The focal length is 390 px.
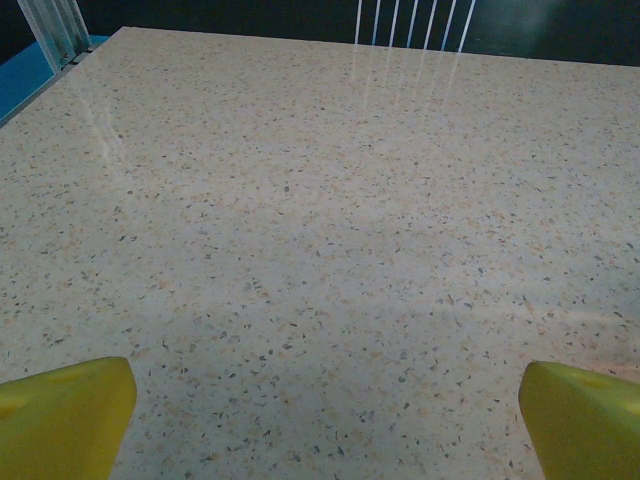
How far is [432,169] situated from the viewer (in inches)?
10.76

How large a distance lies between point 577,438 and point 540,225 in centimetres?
19.5

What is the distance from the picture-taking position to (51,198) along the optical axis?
239 mm

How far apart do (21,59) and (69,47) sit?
54 millimetres

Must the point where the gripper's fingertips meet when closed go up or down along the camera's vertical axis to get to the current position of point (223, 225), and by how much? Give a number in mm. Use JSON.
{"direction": "up", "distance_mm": 42}

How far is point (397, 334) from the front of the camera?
186 millimetres

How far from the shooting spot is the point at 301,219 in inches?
9.27

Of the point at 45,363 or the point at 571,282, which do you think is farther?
the point at 571,282

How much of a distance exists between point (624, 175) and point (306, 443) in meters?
0.287

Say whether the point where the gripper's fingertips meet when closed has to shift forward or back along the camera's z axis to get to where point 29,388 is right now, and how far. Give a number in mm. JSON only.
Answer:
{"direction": "back", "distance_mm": 19}

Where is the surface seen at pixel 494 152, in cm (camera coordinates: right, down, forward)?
(13.1, -6.5, 29.0)

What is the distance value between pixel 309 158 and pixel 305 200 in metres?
0.044

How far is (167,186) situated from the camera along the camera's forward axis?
0.821ft

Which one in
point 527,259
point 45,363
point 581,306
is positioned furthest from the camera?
point 527,259

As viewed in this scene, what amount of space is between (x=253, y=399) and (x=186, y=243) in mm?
98

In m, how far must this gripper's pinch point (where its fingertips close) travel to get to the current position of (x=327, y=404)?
0.078

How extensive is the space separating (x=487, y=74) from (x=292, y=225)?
0.917ft

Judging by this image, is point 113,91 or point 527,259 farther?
point 113,91

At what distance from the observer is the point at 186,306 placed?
19.1 centimetres

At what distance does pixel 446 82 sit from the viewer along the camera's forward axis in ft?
1.192

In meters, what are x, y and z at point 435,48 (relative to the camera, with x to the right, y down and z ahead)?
(0.124, -0.205, 0.415)

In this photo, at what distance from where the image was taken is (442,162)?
279 millimetres

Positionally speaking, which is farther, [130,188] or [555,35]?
[555,35]

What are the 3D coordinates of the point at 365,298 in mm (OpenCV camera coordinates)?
(23, 30, 199)

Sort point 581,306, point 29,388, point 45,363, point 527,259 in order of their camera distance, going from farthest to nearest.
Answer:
point 527,259, point 581,306, point 45,363, point 29,388

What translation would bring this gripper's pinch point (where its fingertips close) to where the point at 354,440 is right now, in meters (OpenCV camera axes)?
(0.012, 0.045, 0.060)

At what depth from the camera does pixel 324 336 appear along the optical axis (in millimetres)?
184
